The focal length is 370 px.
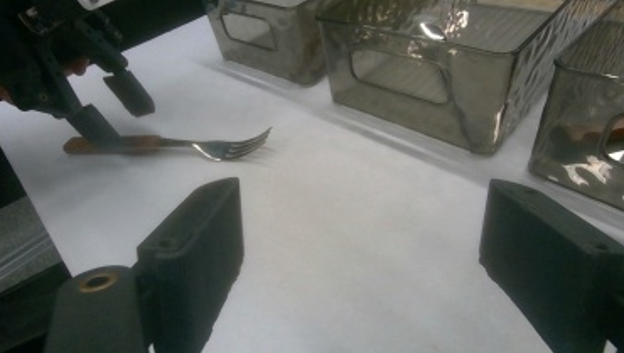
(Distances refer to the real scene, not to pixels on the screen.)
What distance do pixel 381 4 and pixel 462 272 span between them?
25.5 centimetres

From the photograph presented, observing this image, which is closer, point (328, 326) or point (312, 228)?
point (328, 326)

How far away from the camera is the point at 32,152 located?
1.168 feet

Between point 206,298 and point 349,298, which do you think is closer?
point 206,298

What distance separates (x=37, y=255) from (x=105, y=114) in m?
1.122

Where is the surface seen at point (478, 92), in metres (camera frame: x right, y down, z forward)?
(0.101, -0.051, 0.218)

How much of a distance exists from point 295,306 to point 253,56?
0.281 m

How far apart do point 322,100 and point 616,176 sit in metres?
0.226

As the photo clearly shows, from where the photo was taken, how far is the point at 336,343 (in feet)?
0.586

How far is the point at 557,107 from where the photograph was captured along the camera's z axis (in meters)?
0.191

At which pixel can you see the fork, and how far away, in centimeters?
(174, 146), 32.1 centimeters

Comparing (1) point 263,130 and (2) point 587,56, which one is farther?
(1) point 263,130

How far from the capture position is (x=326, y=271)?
0.208m

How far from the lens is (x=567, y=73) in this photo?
17.6 centimetres

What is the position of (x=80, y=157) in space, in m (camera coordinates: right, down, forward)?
(-0.208, -0.017, 0.336)

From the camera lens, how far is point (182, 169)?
0.982 feet

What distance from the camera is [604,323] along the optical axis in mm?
68

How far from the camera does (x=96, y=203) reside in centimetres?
28.8
